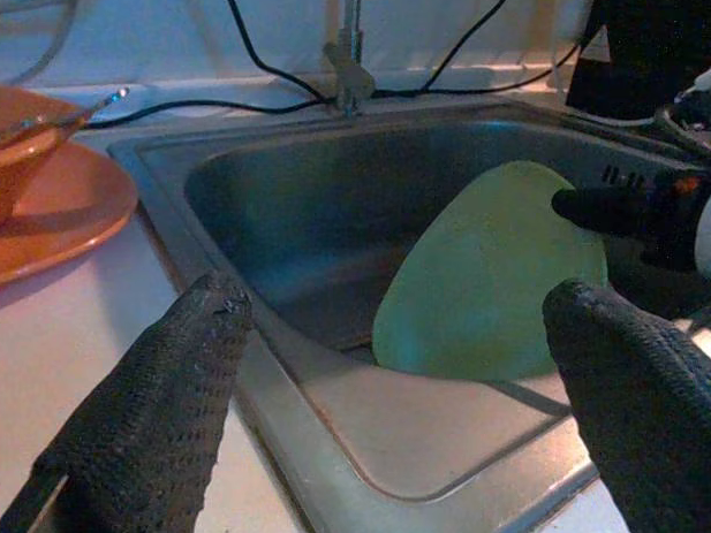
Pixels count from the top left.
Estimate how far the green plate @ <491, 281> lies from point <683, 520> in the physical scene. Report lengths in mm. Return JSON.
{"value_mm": 300}

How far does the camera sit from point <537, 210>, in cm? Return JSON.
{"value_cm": 34.1}

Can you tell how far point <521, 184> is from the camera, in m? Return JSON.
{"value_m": 0.354}

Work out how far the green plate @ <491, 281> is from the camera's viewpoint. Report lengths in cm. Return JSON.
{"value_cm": 35.6}

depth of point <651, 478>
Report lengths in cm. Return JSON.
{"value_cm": 6.8}

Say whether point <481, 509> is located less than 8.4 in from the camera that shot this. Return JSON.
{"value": true}

